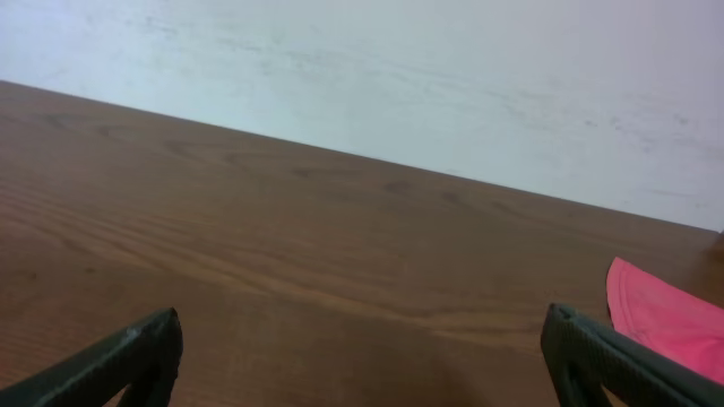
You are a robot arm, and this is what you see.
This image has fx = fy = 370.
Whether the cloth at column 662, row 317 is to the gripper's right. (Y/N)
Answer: Y.
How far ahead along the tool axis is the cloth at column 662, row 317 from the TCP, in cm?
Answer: About 22.8 cm.
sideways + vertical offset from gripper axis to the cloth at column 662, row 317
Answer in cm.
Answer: 31.7 cm right, 19.8 cm down.
